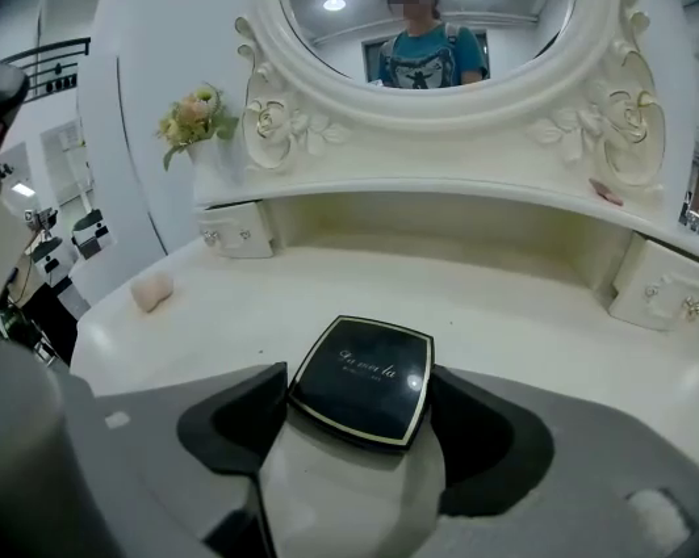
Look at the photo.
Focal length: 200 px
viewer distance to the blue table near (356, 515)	no blue table in this image
can see the white dressing table	yes
